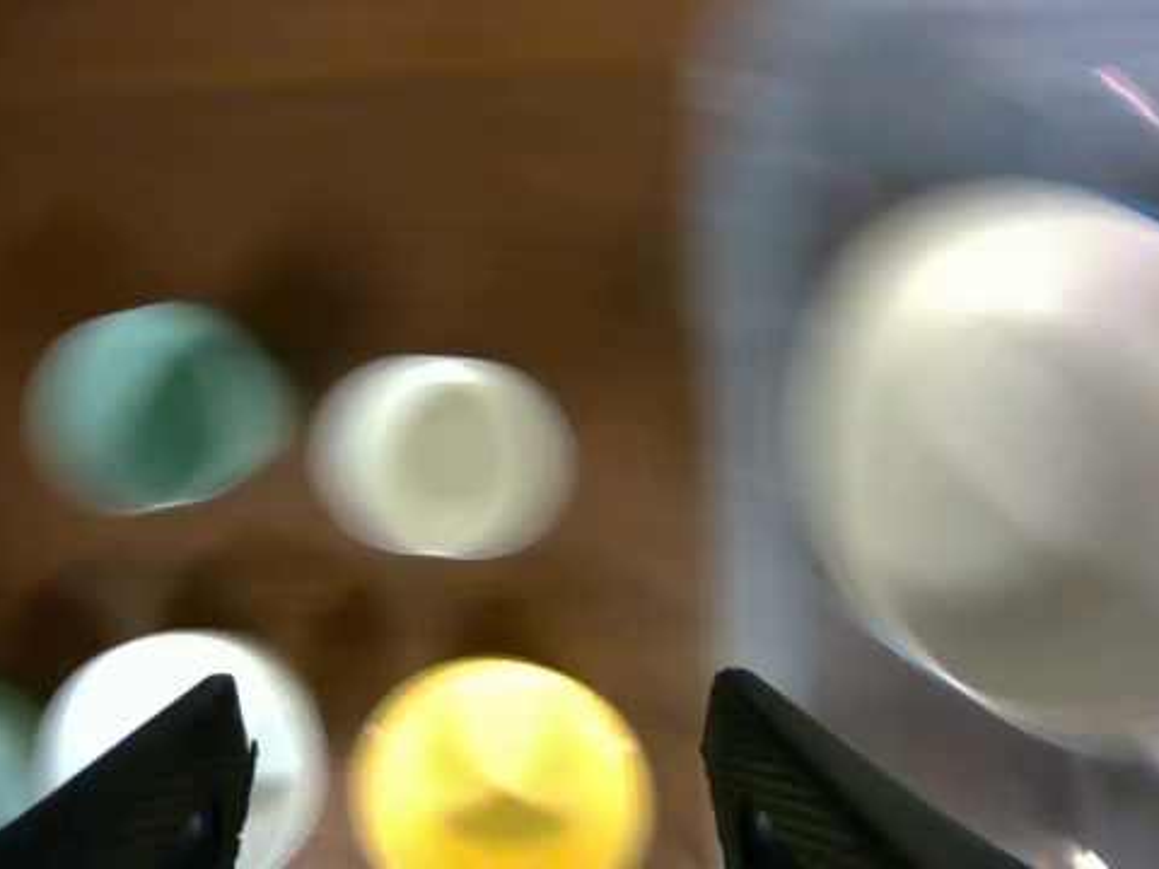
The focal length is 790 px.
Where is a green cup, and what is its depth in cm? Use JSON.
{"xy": [158, 394], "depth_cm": 35.0}
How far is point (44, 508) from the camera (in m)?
0.389
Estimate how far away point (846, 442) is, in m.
0.371
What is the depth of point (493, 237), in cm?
37.9
